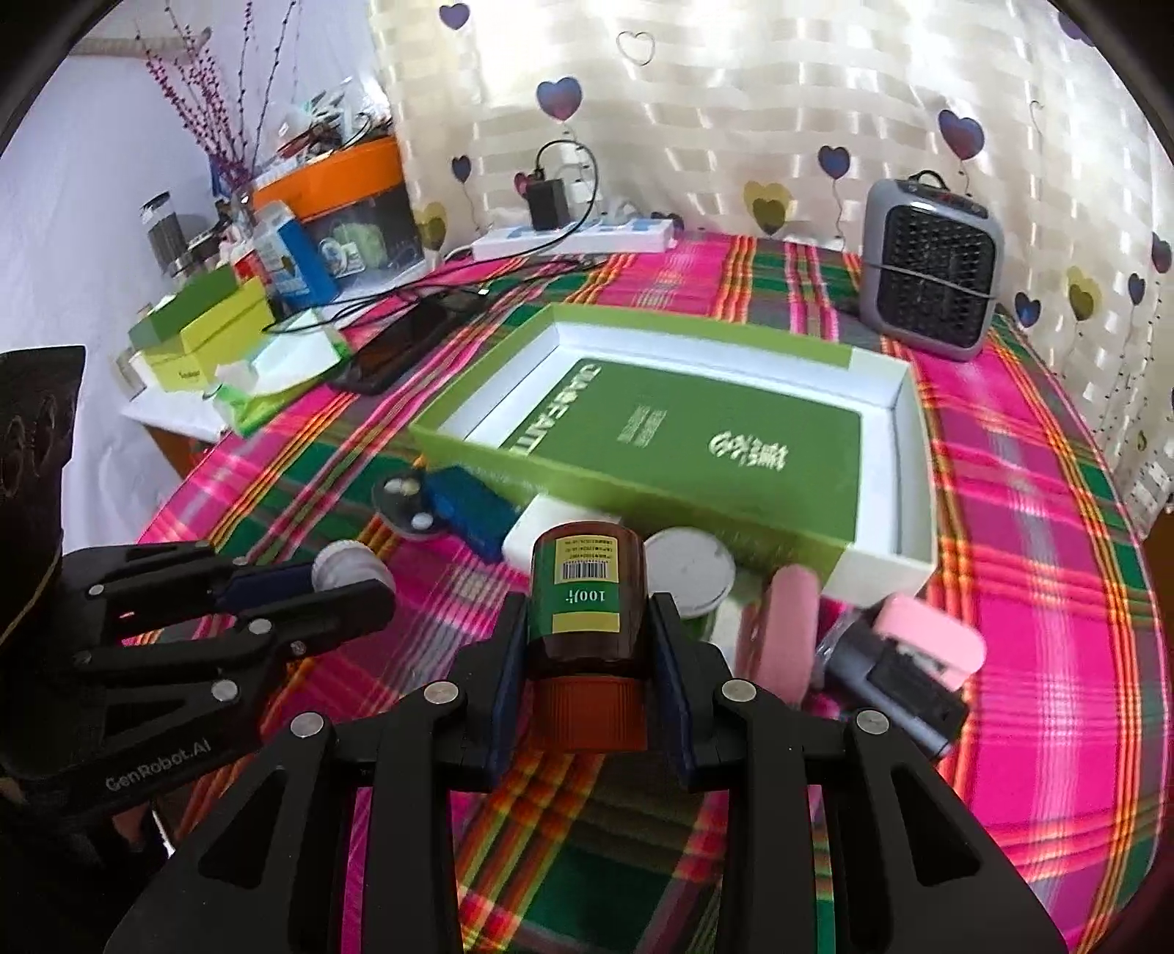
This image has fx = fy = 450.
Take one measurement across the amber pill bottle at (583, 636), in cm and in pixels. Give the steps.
Actual span ≈ 2.7 cm
Endpoints: (528, 636), (646, 636)
Span in pixels = 646 − 528 = 118 px
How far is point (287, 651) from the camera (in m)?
0.10
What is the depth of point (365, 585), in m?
0.13
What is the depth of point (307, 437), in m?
0.30
